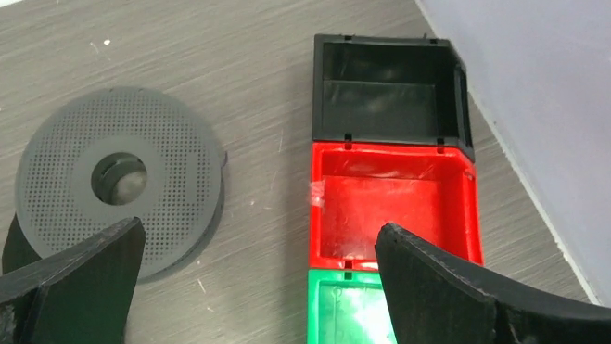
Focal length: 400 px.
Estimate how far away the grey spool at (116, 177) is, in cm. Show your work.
Real span ≈ 20.3 cm
Opposite edges: (22, 155), (222, 203)
Apparent span = √((222 − 22)² + (203 − 155)²) = 206 px
Distance = focal length × real span / apparent span = 400 × 20.3 / 206 = 39.4 cm
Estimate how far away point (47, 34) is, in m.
0.515
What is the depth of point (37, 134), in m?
0.398
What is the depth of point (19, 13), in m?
0.524
